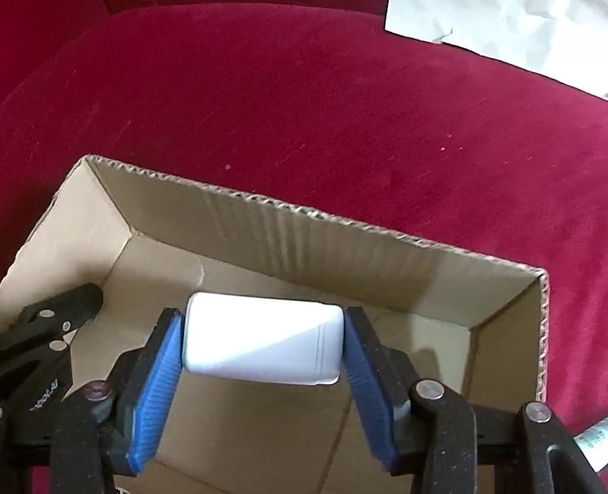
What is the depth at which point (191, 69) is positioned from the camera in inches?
11.40

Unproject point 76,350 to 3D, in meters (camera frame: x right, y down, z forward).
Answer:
(-0.121, 0.059, 0.176)

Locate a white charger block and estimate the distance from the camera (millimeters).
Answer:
[265, 337], 108 millimeters

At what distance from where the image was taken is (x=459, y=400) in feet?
0.25

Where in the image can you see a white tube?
(607, 433)

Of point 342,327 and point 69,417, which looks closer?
point 69,417

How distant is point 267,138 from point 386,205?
0.09m

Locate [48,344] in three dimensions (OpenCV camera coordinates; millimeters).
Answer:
(-97, 40, 120)

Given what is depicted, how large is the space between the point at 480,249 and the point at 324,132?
12.5 centimetres

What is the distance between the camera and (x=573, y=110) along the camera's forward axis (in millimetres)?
257

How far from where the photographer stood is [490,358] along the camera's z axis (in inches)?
5.98

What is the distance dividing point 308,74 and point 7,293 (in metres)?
0.25

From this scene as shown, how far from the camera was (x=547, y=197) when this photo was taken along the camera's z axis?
0.22 meters

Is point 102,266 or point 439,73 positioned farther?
point 439,73

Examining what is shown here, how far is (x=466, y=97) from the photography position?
0.855 ft

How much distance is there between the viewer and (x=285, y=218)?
0.14m

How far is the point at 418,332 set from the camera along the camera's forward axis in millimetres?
180

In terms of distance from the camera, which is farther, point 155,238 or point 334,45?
point 334,45

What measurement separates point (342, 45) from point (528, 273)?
25.5cm

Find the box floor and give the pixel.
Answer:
(271, 458)
